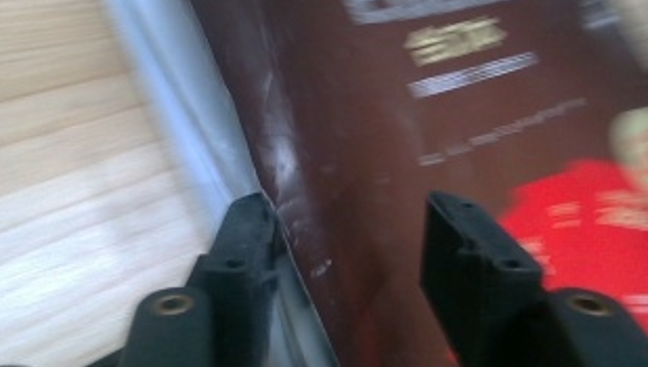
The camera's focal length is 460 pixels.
Q: Which is at less depth: the spot at pixel x=294, y=321 or the spot at pixel x=252, y=328?
A: spot at pixel x=252, y=328
Q: Please compute the straight-line distance between the cover near x=445, y=87 and the spot at pixel x=395, y=53. Report lengths in centimetres. A rough figure will do. Leave out the unit. Not visible? Then just say 'unknown'.
A: 2
Q: What distance separates the spot at pixel x=430, y=11 from the spot at pixel x=185, y=66, in centimetres? A rough figure will do. Leave out the unit.
A: 10
